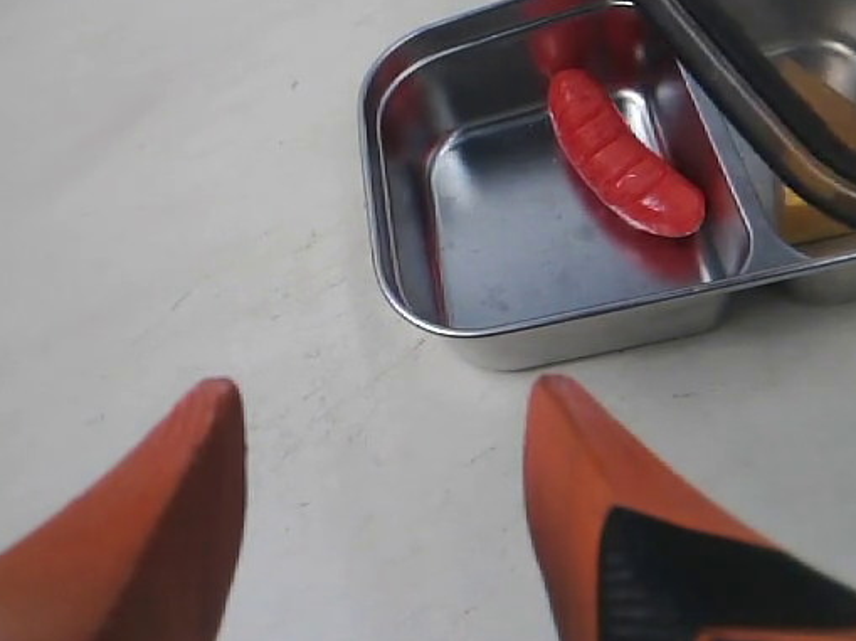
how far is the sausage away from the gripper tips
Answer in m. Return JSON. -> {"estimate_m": 0.244}
